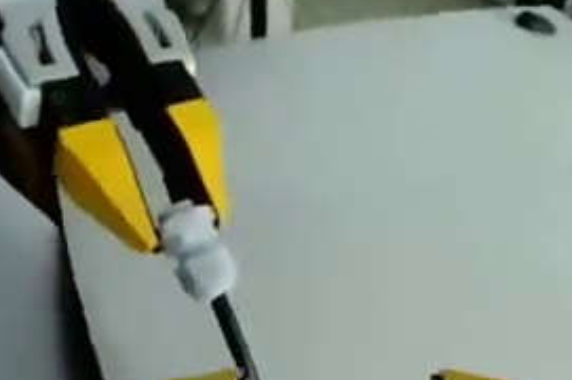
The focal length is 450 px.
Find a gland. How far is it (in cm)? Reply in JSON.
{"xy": [195, 252], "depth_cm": 13.5}
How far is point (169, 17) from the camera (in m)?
0.189
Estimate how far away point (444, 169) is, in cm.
48.4
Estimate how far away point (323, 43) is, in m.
0.698
